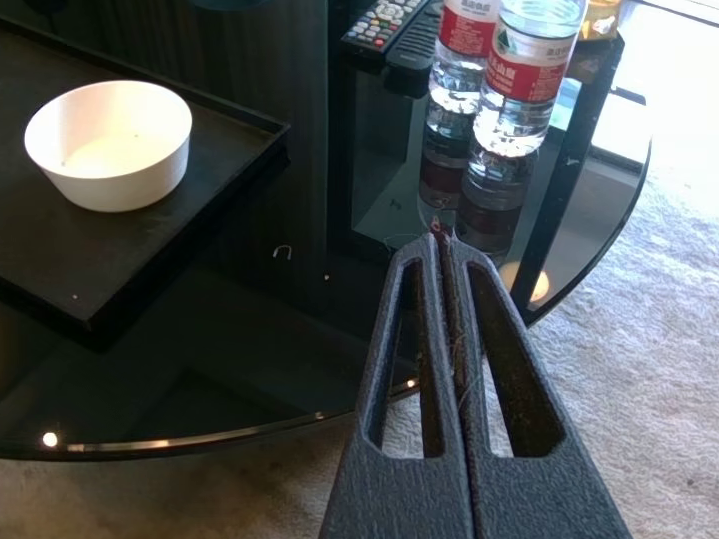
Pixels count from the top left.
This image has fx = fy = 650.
Say the depth of the spot at pixel x=28, y=9.
A) 70.4 cm B) 120.6 cm
Answer: A
Need to know if the spot at pixel x=478, y=49 is further from the camera than the spot at pixel x=346, y=44.
A) No B) Yes
Answer: A
The spot at pixel x=127, y=267 — depth?
A) 22.4 cm B) 46.8 cm
Answer: B
Depth reading at the spot at pixel x=92, y=22?
A) 69.4 cm B) 146.2 cm C) 308.3 cm
Answer: A
which is nearer, the spot at pixel x=686, y=419 or the spot at pixel x=86, y=109
A) the spot at pixel x=686, y=419 B) the spot at pixel x=86, y=109
Answer: B
How far from the spot at pixel x=92, y=22 is the spot at pixel x=127, y=267?
A) 25.2 cm B) 36.2 cm C) 52.1 cm
Answer: B
